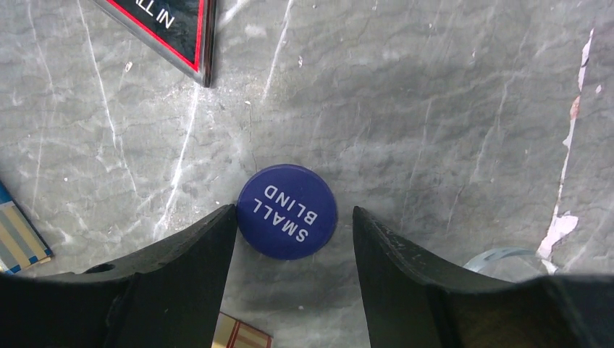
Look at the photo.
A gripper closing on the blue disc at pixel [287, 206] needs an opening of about 4.7cm.
